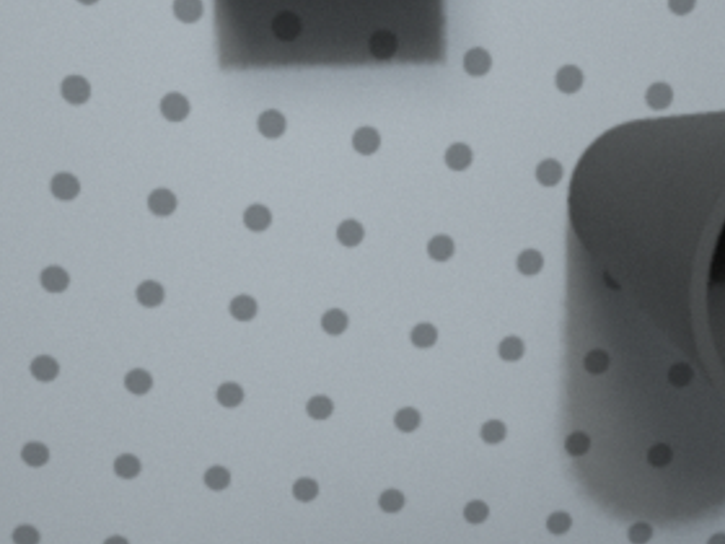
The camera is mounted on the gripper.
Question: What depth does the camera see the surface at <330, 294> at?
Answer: approximately 10.5 in

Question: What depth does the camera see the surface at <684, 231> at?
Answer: approximately 6.3 in

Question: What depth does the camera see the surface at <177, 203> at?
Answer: approximately 10.1 in

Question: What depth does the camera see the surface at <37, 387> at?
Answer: approximately 10.5 in

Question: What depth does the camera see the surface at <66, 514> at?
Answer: approximately 10.9 in

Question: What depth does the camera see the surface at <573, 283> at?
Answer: approximately 10.6 in

